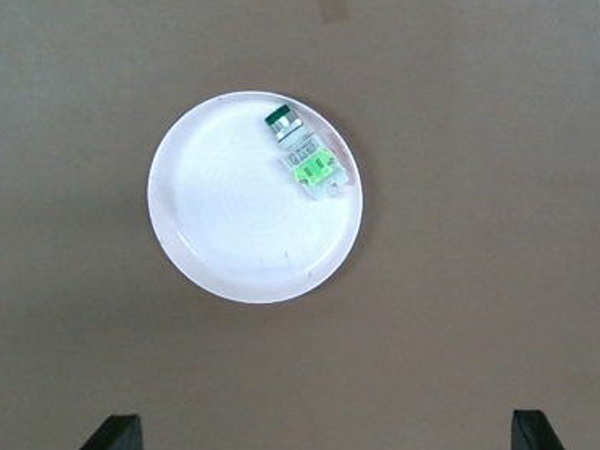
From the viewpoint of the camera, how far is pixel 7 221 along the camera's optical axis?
0.602m

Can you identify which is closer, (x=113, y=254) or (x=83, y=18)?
(x=83, y=18)

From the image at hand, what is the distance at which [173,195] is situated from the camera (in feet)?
1.865

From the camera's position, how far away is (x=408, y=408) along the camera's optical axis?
23.30 inches

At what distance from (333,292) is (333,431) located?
139 millimetres

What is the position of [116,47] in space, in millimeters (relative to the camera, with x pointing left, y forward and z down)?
(157, 552, -154)

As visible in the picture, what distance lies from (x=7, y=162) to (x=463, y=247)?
417mm

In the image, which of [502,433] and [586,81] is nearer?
[586,81]

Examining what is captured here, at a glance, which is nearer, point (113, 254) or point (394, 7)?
point (394, 7)

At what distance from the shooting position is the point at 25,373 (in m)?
0.635

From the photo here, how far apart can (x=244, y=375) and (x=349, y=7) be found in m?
0.348

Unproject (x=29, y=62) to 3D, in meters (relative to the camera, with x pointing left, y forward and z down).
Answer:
(0.234, 0.565, -0.143)

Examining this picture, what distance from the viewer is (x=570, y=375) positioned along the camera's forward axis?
0.563 meters

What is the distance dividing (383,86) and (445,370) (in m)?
0.267

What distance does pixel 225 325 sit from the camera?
59.7 cm

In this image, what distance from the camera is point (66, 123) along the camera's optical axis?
0.573m

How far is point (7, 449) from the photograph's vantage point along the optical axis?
2.152 ft

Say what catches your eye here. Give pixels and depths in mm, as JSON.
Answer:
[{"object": "pink plate", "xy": [237, 231], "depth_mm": 572}]
